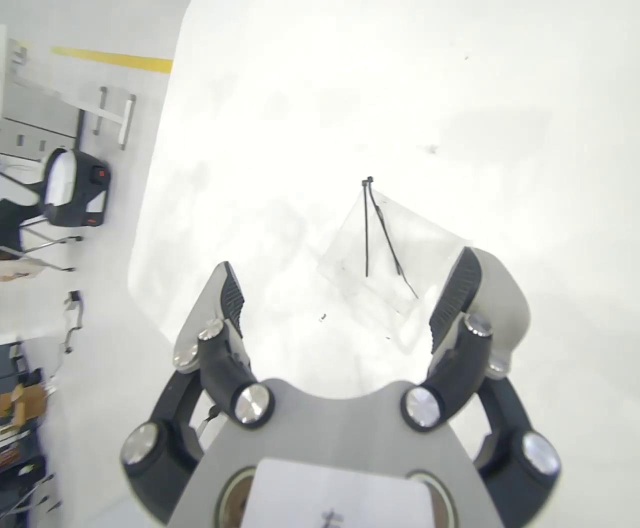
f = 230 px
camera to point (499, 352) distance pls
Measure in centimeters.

It's about 7.4 cm away.

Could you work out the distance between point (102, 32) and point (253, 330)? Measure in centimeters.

~392.4 cm

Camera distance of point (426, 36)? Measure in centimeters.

Its depth is about 21.6 cm.

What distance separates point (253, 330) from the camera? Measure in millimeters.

It's roughly 303 mm from the lens.

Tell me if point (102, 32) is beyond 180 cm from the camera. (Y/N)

Y

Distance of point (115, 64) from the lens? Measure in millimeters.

That's 2199 mm.

